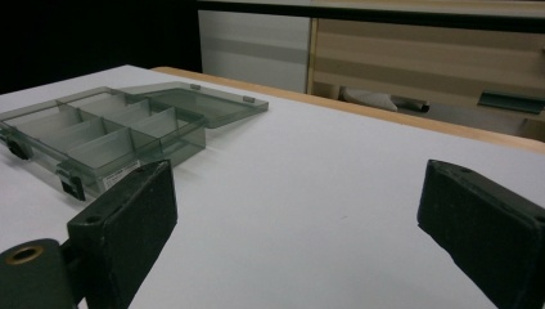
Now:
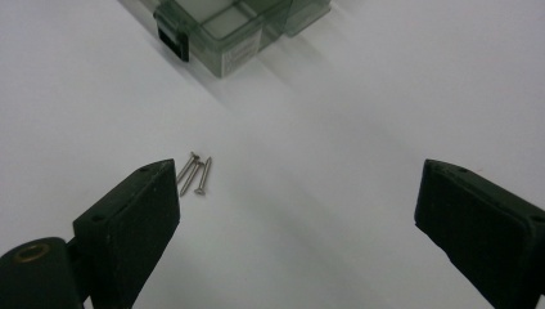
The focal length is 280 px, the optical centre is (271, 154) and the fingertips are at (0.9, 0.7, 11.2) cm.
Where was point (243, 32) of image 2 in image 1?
[121, 164]
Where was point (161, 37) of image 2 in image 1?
[64, 189]
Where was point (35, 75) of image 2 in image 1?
out of view
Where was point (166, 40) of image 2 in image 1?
[67, 189]
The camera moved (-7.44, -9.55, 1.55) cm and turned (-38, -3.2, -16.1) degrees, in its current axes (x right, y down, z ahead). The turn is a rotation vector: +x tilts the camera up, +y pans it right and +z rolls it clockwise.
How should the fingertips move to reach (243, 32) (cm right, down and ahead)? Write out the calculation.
Same point in image 1: (121, 164)
Lens distortion: small
Corrected for the turn = (121, 164) rotated by (38, 3.2, 16.1) degrees = (135, -101)
Shift in y = -101 - 32 = -133 px
Pixels from centre = -101 - 154 = -255 px
Depth = (focal length × move down - pixels from centre × move ahead) / shift = (280 × (-9.55) - (-255) × 1.55) / (-133) = (-2674 - (-395.25)) / (-133) = -2278.75 / (-133) = 17.1 cm
Right of the camera = (x - centre x) × depth / focal length = (243 - 271) × 17.1 / 280 = -1.7 cm
Down from the camera = (y - centre y) × depth / focal length = (32 - 154) × 17.1 / 280 = -7.5 cm
From the fingertips = (right, down, depth) - fingertips = (-1.7, -7.5, 17.1) - (0.9, 0.7, 11.2) = (-2.6, -8.2, 5.9) cm
Between the fingers? no
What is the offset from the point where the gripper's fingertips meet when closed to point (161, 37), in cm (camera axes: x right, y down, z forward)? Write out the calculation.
Same point in image 1: (64, 189)
Lens distortion: small
Corrected for the turn = (64, 189) rotated by (38, 3.2, 16.1) degrees = (70, -83)
Shift in y = -83 - 37 = -120 px
Pixels from centre = -83 - 154 = -237 px
Depth = (focal length × move down - pixels from centre × move ahead) / shift = (280 × (-9.55) - (-237) × 1.55) / (-120) = (-2674 - (-367.35)) / (-120) = -2306.65 / (-120) = 19.2 cm
Right of the camera = (x - centre x) × depth / focal length = (161 - 271) × 19.2 / 280 = -7.5 cm
Down from the camera = (y - centre y) × depth / focal length = (37 - 154) × 19.2 / 280 = -8.0 cm
From the fingertips = (right, down, depth) - fingertips = (-7.5, -8.0, 19.2) - (0.9, 0.7, 11.2) = (-8.4, -8.7, 8.0) cm
Between the fingers? no
